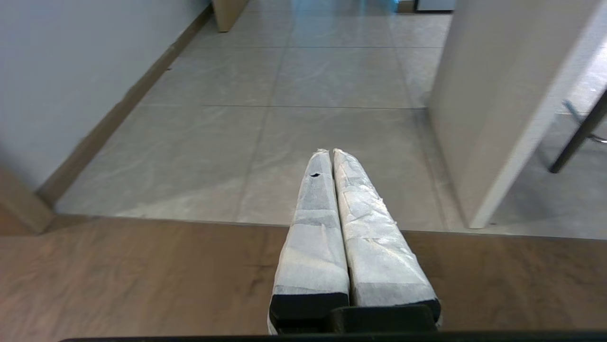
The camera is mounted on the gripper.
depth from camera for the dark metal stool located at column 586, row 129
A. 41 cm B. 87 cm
B

